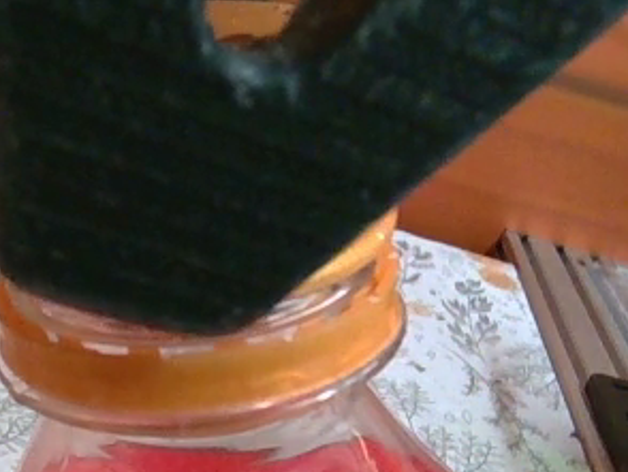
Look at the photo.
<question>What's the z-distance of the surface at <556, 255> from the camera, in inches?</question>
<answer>Maybe 27 inches.</answer>
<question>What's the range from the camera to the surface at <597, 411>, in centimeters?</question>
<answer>It's about 48 centimeters away.</answer>
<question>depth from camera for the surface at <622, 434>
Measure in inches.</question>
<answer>18 inches.</answer>
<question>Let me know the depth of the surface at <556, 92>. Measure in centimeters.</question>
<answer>66 centimeters.</answer>
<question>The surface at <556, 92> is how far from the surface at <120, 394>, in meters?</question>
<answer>They're about 0.65 meters apart.</answer>
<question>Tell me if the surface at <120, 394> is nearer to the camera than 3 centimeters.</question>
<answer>No.</answer>
